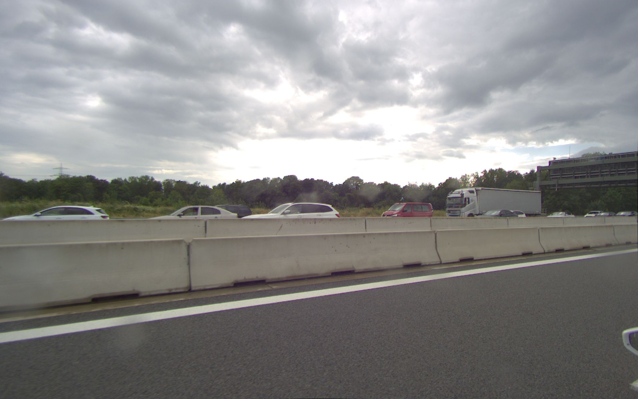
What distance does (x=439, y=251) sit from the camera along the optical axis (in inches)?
335

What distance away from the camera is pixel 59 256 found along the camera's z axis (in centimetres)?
459

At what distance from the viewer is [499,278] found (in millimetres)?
6524

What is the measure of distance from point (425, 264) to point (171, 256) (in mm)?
5683

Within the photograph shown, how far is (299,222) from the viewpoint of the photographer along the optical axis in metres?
11.4

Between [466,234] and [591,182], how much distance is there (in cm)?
6673

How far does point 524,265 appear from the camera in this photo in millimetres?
8213

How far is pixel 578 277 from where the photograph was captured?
680 centimetres

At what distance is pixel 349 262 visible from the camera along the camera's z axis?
7.00 metres

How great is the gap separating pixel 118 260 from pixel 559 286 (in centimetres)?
753

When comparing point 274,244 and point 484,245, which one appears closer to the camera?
point 274,244

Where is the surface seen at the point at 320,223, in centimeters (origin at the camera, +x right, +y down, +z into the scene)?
(-2, 76, 1189)

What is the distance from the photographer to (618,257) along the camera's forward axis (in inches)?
378

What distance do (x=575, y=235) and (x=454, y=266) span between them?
8.35m

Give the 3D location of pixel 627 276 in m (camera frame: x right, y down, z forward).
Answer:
(6.51, 1.52, 6.96)

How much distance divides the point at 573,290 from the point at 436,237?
3.22 meters

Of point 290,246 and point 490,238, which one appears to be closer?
point 290,246

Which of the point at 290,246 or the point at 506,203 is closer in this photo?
the point at 290,246

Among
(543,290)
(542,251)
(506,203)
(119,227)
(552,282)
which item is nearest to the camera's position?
(543,290)

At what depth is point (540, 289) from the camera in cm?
577

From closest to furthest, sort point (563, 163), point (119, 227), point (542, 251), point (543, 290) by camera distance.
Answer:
point (543, 290) < point (119, 227) < point (542, 251) < point (563, 163)

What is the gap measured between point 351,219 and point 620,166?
216 ft

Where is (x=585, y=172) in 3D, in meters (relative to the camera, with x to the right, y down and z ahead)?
(48.14, -5.17, 59.59)
